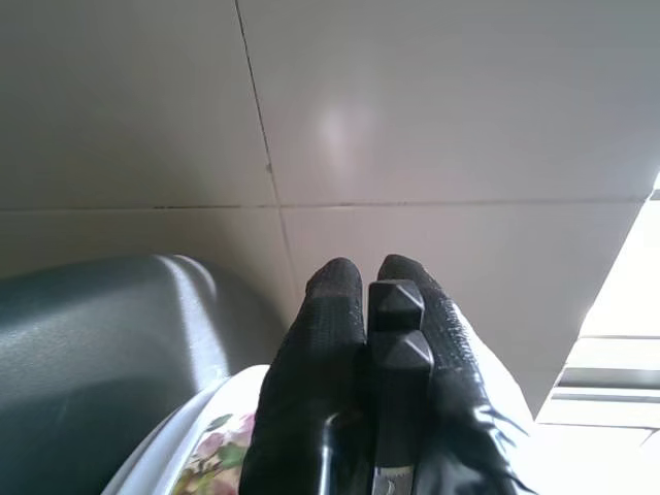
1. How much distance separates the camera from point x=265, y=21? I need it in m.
0.234 metres
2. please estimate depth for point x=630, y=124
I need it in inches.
9.7 inches
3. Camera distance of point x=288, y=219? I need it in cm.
34.0 centimetres
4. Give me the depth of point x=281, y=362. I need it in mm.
65 millimetres
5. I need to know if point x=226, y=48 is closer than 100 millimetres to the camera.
Nope
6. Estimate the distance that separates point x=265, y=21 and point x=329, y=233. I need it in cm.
16.5 centimetres
